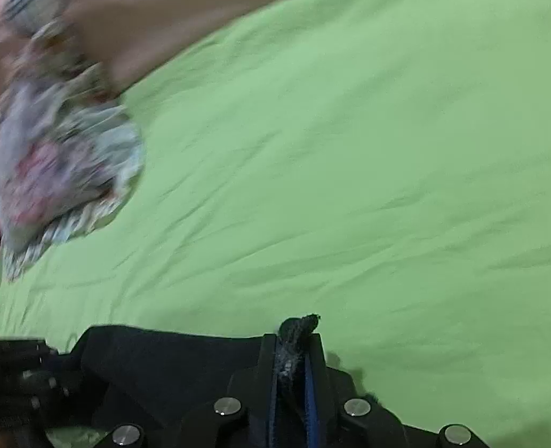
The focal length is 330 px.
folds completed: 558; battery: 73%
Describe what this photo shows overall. A light green sheet fills most of the view, with a ruffled floral-print item that looks like a pillow at the upper left. At the bottom, a black gripper is over a piece of dark cloth lying on the sheet.
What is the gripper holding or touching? A piece of dark cloth
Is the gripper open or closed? The gripper is closed, with its fingers pinching together.
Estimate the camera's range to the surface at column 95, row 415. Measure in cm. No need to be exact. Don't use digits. twenty-one centimetres
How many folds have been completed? 558 folds
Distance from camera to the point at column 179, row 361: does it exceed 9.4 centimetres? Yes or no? yes
